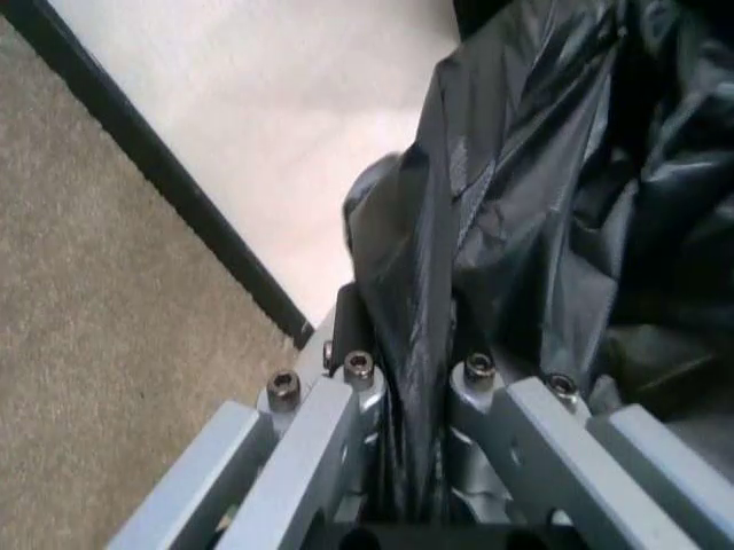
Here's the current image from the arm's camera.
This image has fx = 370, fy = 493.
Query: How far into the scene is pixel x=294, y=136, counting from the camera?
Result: 41.7 centimetres
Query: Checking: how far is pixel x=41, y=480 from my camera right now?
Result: 33.9 centimetres
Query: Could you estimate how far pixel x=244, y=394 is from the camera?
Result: 56.2 centimetres
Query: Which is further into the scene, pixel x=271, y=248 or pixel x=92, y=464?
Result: pixel x=271, y=248
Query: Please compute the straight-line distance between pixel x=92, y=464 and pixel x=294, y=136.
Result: 33.3 centimetres
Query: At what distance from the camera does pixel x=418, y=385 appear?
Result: 8.9 centimetres
